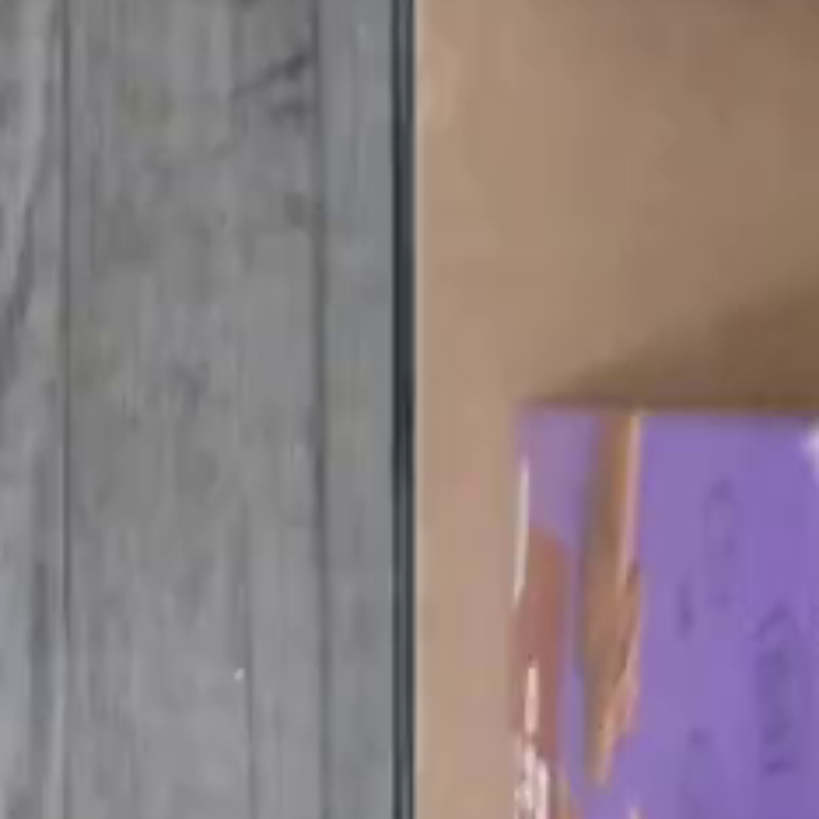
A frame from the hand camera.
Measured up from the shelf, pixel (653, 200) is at 0.0 cm.
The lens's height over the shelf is 32.9 cm.
